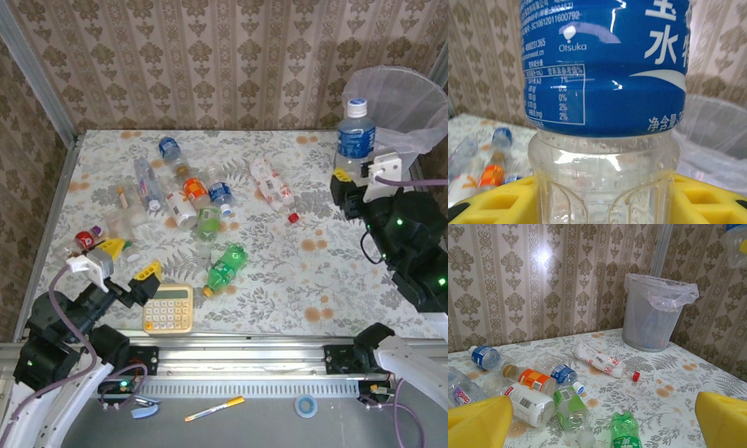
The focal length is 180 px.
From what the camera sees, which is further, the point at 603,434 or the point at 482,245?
the point at 482,245

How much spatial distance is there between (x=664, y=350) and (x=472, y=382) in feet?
2.34

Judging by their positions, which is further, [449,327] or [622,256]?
[622,256]

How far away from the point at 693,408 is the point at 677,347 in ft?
1.26

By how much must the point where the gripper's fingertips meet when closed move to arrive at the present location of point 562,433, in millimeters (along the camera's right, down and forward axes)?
(-82, 177, 298)

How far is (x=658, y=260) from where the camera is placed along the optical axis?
36.91 inches

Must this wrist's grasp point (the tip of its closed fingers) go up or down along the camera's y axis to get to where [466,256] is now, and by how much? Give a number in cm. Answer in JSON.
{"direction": "up", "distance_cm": 26.5}

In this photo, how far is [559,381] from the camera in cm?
47.9

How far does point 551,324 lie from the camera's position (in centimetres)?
77.4

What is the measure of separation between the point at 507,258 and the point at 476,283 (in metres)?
0.12

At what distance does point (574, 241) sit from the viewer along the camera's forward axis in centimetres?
68.3

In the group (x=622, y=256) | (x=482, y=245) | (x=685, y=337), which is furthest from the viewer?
(x=685, y=337)

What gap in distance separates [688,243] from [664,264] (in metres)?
0.14

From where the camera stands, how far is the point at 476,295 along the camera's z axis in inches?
22.78

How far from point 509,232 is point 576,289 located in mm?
306

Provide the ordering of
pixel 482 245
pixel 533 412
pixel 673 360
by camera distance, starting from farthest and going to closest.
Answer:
pixel 673 360 → pixel 482 245 → pixel 533 412

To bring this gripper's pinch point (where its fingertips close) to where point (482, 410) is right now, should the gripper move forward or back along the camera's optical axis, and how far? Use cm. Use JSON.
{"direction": "back", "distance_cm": 1.8}

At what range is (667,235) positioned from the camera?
0.89 m

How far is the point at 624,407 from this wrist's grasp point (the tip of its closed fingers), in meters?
0.42

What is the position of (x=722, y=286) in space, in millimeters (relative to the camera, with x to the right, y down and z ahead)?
(509, -207, 744)

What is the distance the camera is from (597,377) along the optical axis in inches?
22.85

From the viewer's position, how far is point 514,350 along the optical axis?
0.66 meters

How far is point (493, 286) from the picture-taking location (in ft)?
1.95

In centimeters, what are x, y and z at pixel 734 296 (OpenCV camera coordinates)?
(53.8, -15.8, 71.4)

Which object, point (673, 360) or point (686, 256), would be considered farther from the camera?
point (686, 256)

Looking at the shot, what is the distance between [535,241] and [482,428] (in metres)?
0.67

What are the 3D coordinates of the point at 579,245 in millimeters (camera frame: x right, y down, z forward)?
(-76, -352, 699)
